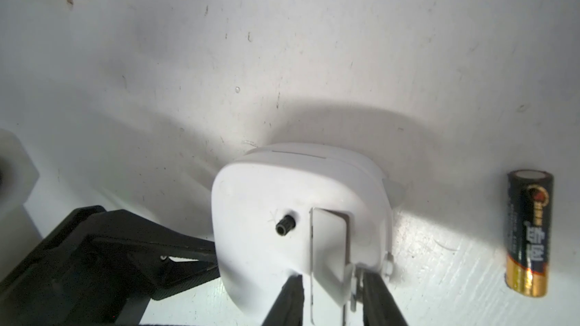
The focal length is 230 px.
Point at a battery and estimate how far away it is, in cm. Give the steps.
Position in the image: (529, 183)
Edges: (528, 295), (531, 169)
Size in the image = √((531 - 528)² + (295 - 169)²) = 126 px
Physical size ≈ 5.0 cm
Distance = focal length · physical size / size in the image = 230 · 5.0 / 126 = 9.1 cm
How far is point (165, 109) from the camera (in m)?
0.173
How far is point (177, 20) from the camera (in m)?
0.151
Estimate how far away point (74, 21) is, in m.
0.192
